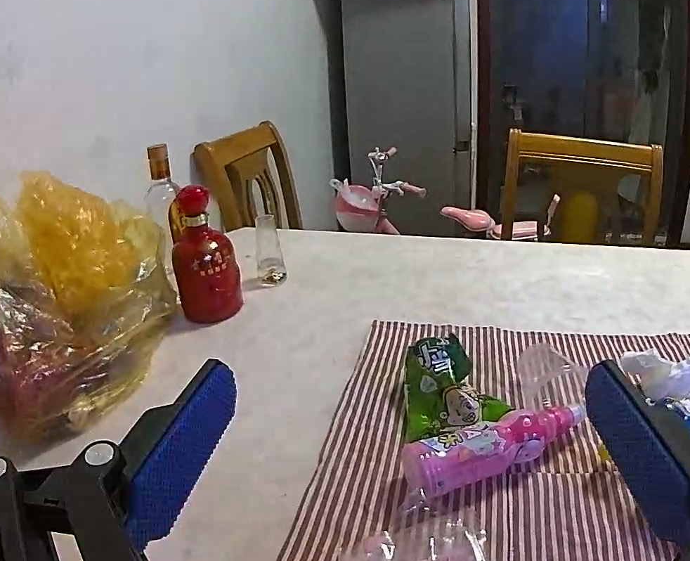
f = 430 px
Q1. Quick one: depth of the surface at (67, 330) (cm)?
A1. 43.3

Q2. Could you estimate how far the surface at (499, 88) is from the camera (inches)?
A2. 93.9

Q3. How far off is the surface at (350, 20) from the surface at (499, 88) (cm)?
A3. 118.6

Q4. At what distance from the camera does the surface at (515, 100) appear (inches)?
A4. 94.5

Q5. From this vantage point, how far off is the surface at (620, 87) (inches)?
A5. 86.2

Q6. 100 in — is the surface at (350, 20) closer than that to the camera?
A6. Yes

